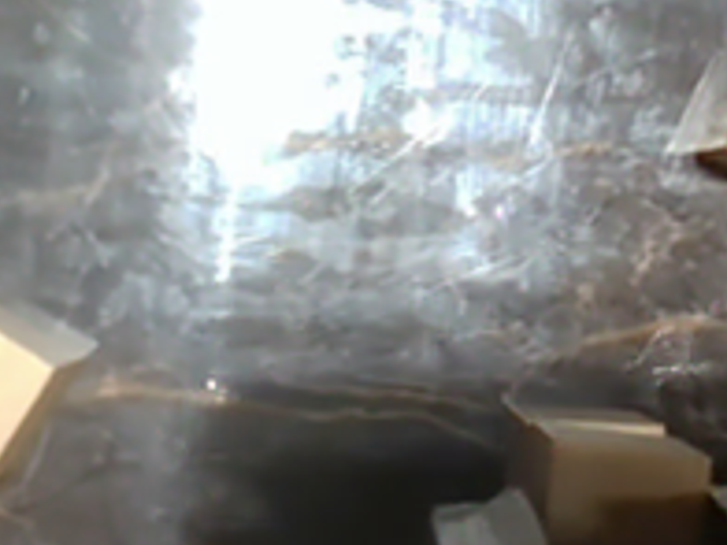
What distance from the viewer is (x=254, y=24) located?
246 mm

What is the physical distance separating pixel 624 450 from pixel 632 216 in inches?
1.80

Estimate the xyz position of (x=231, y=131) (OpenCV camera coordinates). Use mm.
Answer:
(-19, -21, 247)

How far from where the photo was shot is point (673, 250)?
25.0 cm

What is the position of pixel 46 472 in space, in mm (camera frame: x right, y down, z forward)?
(-47, 29, 248)

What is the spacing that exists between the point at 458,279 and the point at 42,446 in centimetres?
6.6

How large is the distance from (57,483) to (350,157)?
0.211 feet

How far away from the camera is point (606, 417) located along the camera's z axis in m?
0.246

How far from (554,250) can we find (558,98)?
0.074ft

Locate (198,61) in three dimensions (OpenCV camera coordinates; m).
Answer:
(-0.024, -0.031, 0.246)

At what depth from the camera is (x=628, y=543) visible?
0.696ft

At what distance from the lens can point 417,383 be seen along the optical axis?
24.9 centimetres

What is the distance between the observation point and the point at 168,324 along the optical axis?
24.8 centimetres

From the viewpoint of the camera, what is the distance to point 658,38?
24.9 centimetres

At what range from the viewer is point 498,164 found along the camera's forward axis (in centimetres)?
24.9

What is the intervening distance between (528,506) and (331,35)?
77mm

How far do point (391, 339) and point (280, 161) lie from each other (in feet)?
0.102

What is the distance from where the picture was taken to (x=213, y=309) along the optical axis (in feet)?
0.813
